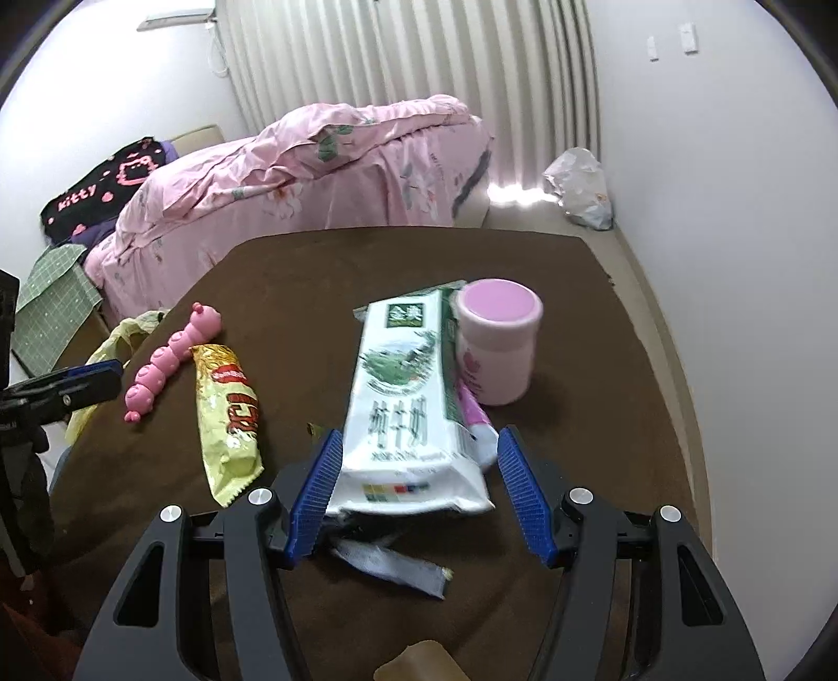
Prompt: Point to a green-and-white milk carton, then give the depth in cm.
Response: (405, 403), 16.2 cm

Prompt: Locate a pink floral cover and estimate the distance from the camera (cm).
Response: (313, 163), 43.2 cm

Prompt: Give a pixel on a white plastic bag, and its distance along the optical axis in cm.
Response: (578, 189), 137.7 cm

